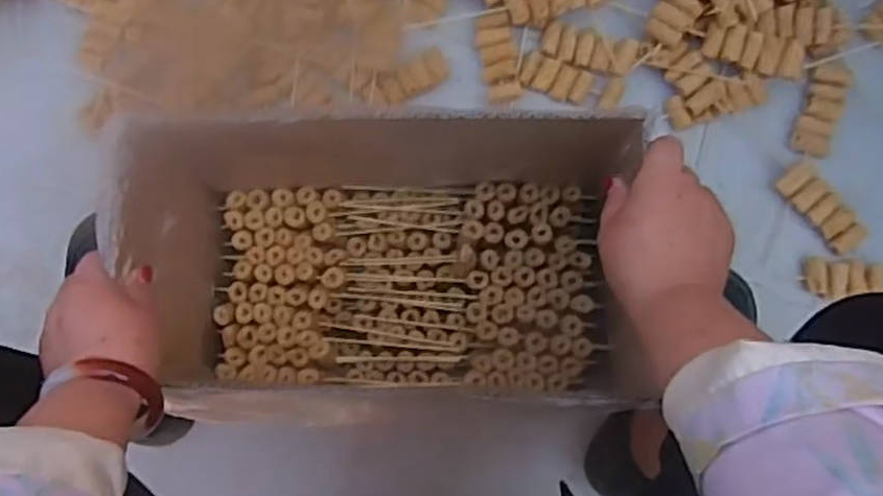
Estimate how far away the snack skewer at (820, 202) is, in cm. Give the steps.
Edges: (784, 168), (858, 249)
Actual span ≈ 11.1 cm
Span in the image = √((858 − 784)² + (249 − 168)²) = 110 px
Focal length ≈ 780 px
Distance from the camera = focal length × actual span / span in the image = 780 × 11.1 / 110 = 78.7 cm
